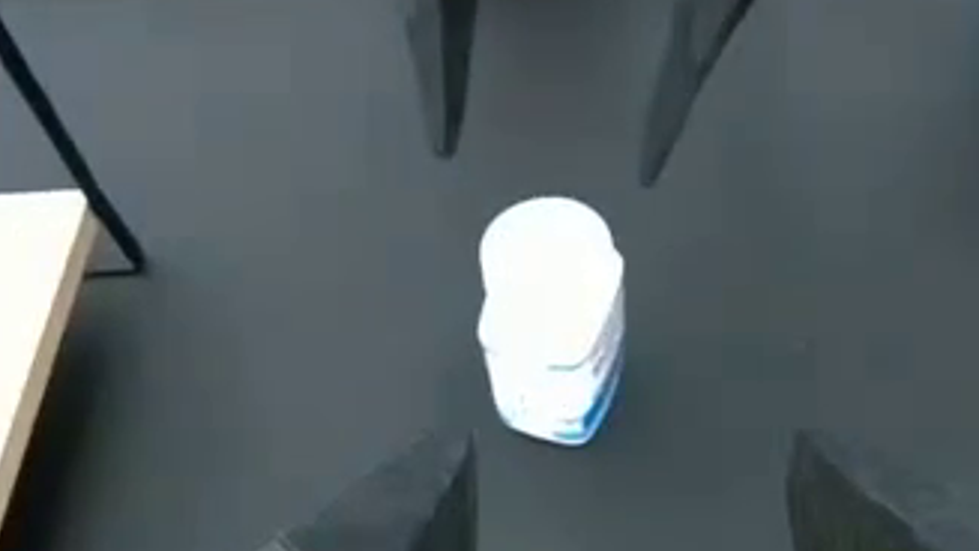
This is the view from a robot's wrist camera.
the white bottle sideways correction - left by 7 millimeters
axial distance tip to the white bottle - 183 millimeters
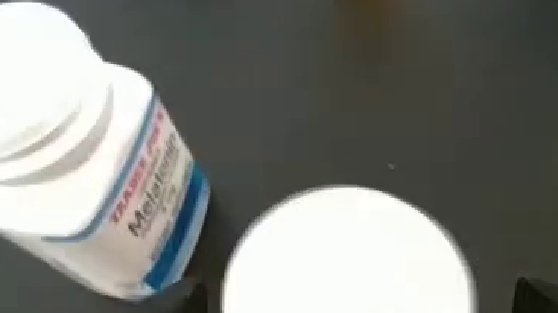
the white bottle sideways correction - left by 66 millimeters
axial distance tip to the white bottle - 6 millimeters
